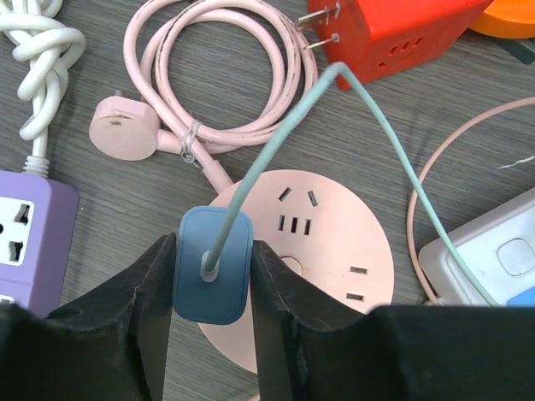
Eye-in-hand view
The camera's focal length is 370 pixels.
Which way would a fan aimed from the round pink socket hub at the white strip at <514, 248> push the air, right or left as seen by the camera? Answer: right
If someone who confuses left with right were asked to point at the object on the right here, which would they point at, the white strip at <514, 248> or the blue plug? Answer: the blue plug
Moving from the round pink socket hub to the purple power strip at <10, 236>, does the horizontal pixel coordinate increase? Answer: no
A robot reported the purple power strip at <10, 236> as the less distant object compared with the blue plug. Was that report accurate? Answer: no
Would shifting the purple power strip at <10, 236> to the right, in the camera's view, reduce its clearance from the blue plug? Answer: yes
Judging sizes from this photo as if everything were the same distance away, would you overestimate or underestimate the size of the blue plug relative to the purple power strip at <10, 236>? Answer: overestimate
